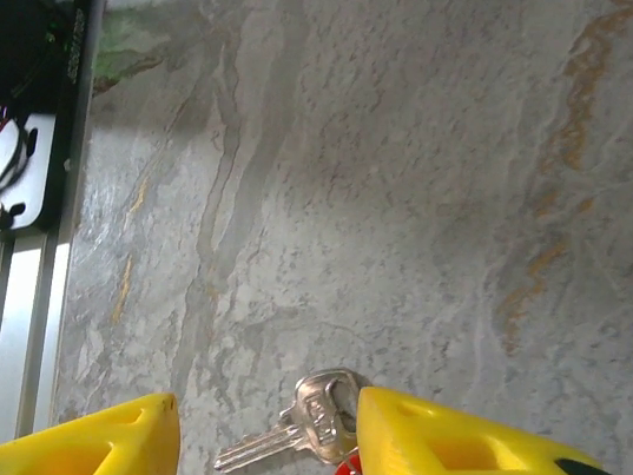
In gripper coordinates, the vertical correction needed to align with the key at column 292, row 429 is 4 cm down.
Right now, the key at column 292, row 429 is 5 cm from the gripper tips.
